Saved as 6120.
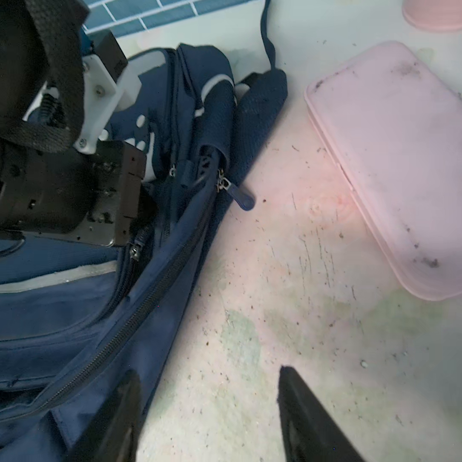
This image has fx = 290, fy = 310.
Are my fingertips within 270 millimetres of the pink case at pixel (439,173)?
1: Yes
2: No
1: Yes
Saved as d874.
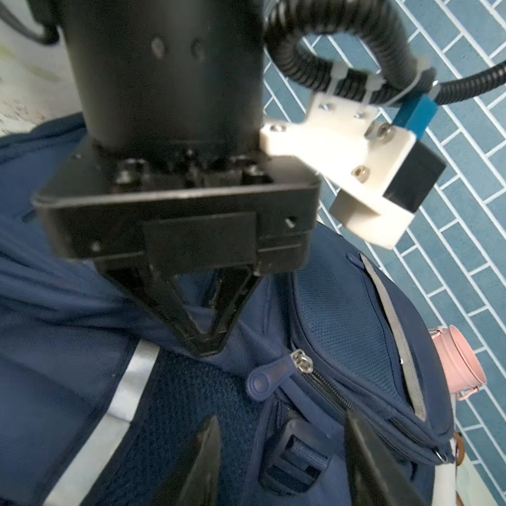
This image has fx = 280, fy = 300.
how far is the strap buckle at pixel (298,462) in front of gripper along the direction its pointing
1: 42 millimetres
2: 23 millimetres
2: 23 millimetres
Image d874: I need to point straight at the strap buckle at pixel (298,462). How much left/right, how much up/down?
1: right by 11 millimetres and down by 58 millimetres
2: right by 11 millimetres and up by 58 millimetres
1: right by 11 millimetres and down by 58 millimetres
